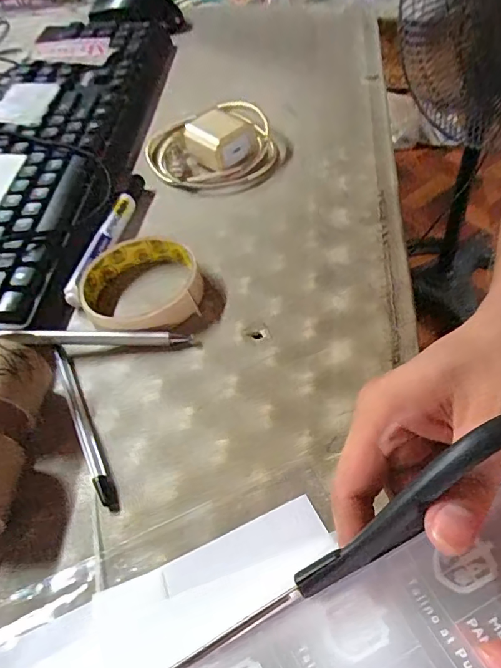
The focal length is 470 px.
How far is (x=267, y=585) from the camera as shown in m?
0.183

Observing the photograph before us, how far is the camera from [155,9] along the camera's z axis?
663 millimetres

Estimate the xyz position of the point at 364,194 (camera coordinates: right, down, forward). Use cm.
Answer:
(9.2, -10.1, 40.0)

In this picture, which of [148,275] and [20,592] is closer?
[20,592]

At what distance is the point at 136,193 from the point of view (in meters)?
0.442

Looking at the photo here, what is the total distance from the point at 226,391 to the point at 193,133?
0.839ft

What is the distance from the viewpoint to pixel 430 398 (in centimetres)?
16.6

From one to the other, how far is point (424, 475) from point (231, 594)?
0.103 m

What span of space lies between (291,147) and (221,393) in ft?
0.883

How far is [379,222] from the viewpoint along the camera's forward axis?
0.370 meters

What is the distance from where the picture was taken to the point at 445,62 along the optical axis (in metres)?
2.062

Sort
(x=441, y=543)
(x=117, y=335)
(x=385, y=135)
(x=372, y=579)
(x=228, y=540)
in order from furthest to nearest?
(x=385, y=135), (x=117, y=335), (x=228, y=540), (x=372, y=579), (x=441, y=543)

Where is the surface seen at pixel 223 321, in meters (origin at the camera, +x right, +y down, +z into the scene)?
(-0.017, -0.003, 0.326)

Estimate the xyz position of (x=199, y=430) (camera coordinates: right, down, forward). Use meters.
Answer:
(-0.028, 0.058, 0.265)

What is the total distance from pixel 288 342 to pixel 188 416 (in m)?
0.079

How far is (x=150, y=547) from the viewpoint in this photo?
0.215m

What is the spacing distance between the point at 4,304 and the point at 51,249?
5.8 cm

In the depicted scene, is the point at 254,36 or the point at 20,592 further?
the point at 254,36

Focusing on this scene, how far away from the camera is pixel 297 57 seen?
600mm

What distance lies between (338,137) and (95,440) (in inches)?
13.61

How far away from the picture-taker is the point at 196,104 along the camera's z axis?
53.7cm

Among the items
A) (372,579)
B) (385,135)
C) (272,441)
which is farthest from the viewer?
(385,135)
